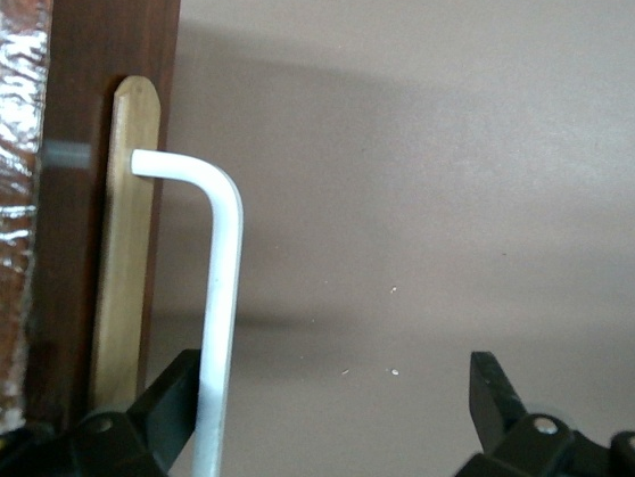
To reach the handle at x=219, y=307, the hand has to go left.
